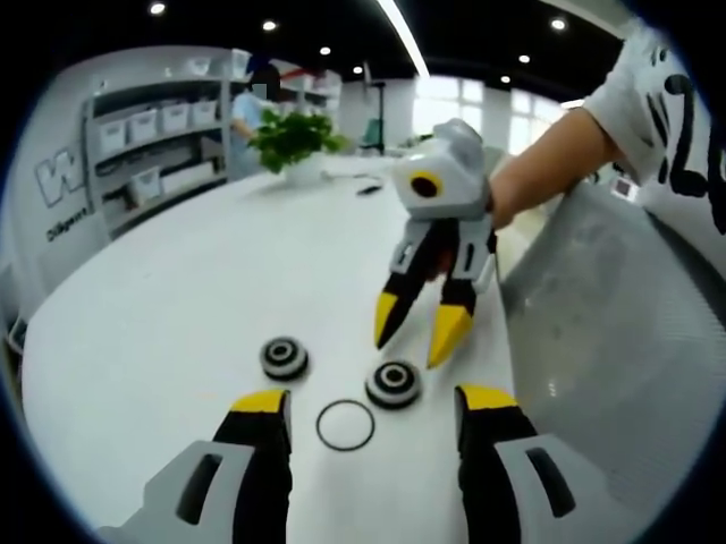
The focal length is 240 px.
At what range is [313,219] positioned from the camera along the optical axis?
50.3cm

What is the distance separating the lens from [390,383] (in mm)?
164

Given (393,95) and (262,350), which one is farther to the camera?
(393,95)

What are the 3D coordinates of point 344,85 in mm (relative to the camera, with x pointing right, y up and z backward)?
(-522, 3942, -3736)

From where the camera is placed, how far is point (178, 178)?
63.77 inches

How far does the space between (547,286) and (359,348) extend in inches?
9.13

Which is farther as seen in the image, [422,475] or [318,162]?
[318,162]

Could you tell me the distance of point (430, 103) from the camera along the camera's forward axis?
3.632 m

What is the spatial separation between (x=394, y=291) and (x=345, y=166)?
1182mm

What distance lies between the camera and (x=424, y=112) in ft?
12.280

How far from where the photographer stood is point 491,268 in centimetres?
17.1

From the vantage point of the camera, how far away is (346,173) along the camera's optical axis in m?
0.969

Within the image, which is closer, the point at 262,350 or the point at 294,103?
the point at 262,350

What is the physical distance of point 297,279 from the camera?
0.310 metres

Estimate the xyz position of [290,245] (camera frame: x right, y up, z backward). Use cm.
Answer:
(-13.5, 5.8, -39.7)

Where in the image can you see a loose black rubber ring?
(345, 425)

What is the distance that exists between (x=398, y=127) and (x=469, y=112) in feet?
4.700

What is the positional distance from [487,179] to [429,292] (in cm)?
15.2
